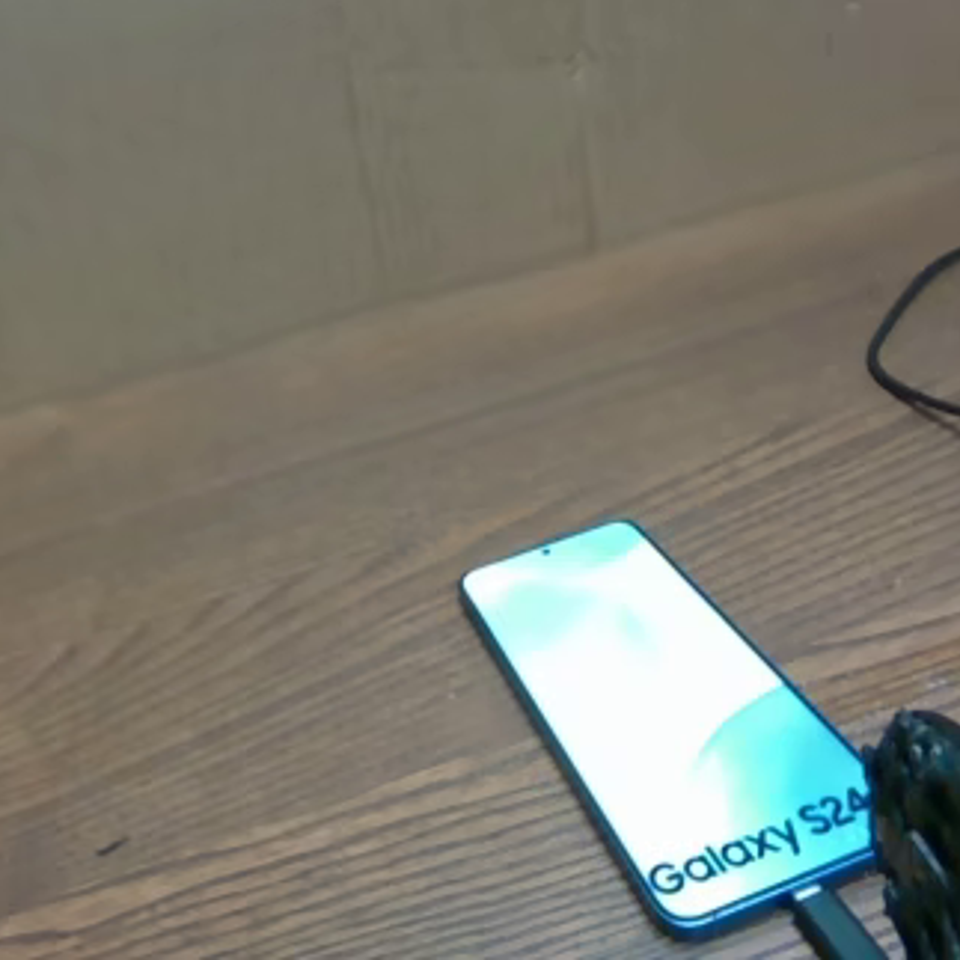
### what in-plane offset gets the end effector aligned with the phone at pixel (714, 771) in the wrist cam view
106 mm right, 136 mm down

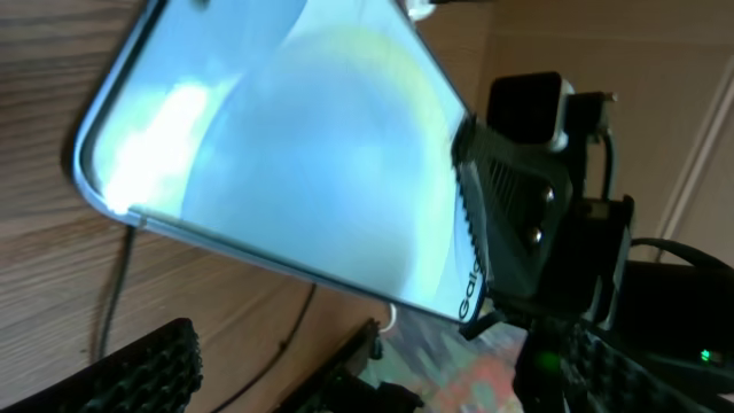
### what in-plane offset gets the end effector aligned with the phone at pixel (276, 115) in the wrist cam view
17 mm left, 56 mm up

